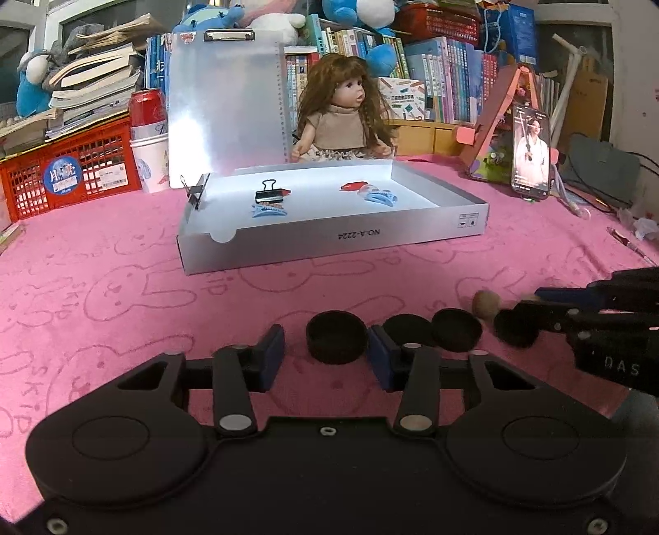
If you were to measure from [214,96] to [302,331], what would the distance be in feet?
1.577

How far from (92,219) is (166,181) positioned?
15.3cm

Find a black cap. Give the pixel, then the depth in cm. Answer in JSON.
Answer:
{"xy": [337, 343], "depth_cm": 16.2}

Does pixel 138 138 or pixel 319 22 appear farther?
pixel 319 22

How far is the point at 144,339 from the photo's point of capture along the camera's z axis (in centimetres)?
16.7

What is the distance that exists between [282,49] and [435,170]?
0.396 meters

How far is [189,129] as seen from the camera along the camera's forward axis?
0.460 meters

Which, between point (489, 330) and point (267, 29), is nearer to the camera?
point (489, 330)

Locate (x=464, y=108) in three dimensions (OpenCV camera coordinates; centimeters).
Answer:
(36.0, -39.5, 68.1)

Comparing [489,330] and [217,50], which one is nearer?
[489,330]

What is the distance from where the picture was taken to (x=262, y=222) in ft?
1.051

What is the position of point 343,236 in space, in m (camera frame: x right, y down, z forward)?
(0.013, -0.019, 0.255)

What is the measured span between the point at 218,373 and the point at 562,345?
210mm

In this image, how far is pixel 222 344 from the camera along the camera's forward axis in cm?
17.0

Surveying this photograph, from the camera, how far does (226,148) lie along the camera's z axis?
0.489 m

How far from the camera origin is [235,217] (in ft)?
1.084

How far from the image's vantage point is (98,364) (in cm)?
14.3

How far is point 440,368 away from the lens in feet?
0.291
